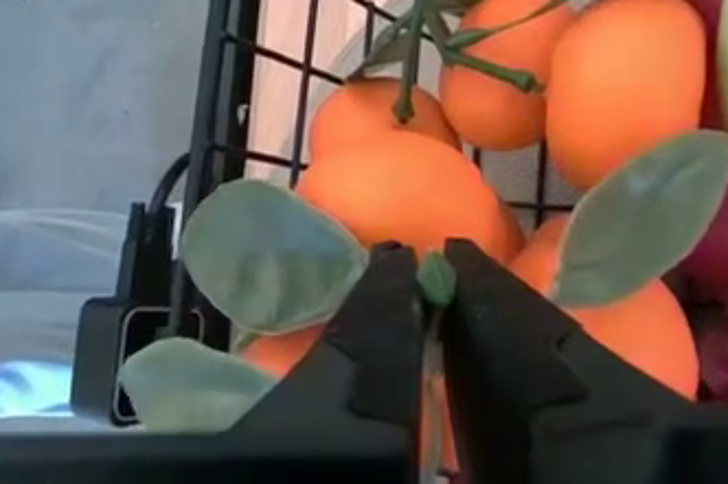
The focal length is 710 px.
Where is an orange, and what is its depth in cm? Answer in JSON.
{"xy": [632, 49], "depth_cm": 13.9}
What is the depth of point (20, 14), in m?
1.664
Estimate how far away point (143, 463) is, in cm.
3.4
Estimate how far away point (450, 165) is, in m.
0.141
